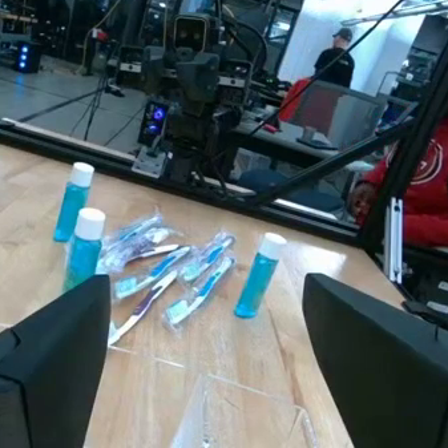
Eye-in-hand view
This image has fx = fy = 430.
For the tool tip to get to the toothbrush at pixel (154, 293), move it 2.2 centimeters to the left, 17.3 centimeters down and 29.3 centimeters forward.
